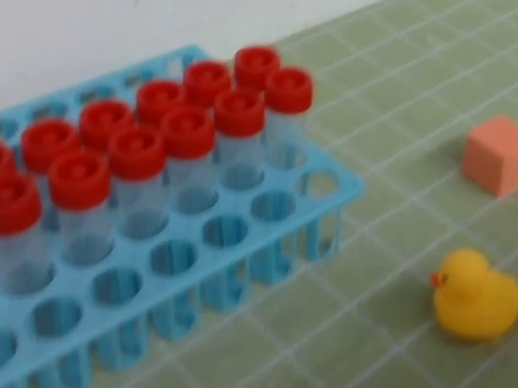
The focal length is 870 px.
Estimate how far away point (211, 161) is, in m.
0.499
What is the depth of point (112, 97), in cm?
60.0
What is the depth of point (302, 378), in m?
0.471
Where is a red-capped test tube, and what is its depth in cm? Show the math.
Position in the image: (78, 177)
Edges: (58, 210), (109, 207)
Apparent span = sqrt((109 - 58)^2 + (210 - 207)^2) = 51 px
Real span ≈ 2.5 cm
Distance = focal length * real span / apparent span = 870 * 2.5 / 51 = 42.6 cm
